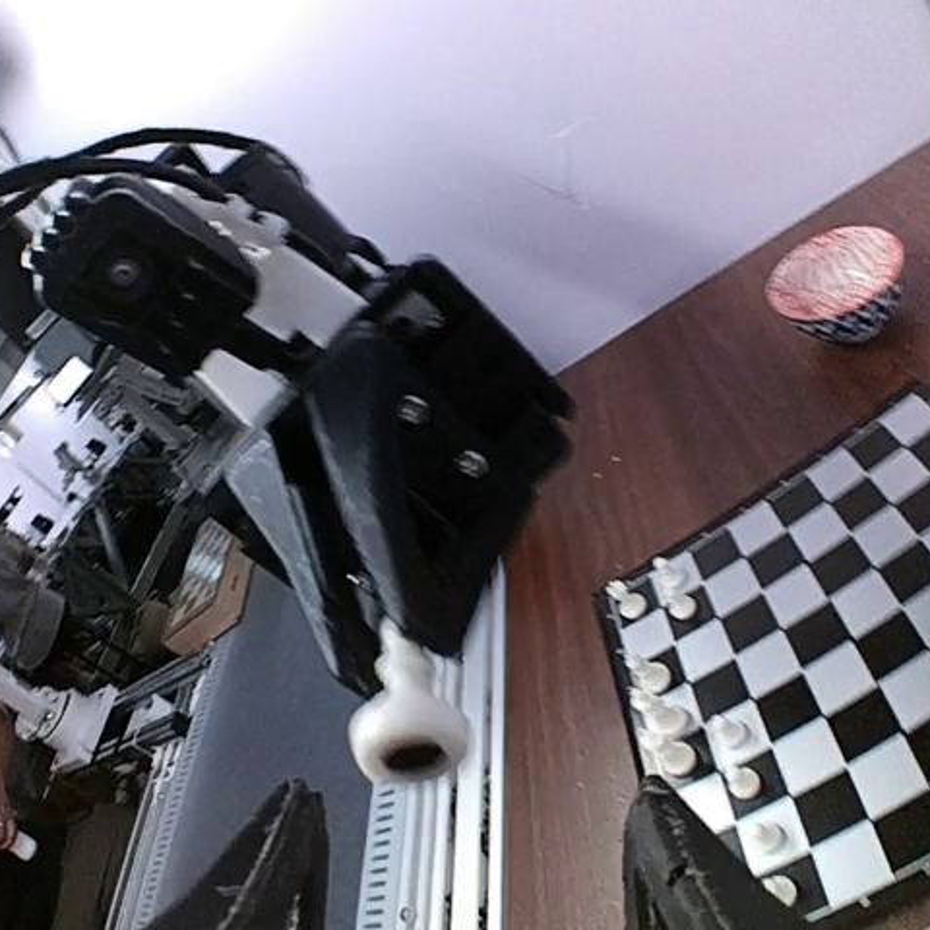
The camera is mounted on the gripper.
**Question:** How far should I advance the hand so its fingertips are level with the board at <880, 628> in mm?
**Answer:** approx. 169 mm

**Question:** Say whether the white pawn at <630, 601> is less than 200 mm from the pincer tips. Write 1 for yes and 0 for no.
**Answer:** 0

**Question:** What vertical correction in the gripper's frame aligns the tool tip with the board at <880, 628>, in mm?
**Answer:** 111 mm down

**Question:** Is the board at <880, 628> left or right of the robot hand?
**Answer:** right

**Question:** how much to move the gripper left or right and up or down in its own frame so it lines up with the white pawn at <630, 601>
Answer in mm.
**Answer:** 110 mm to the right, 168 mm down

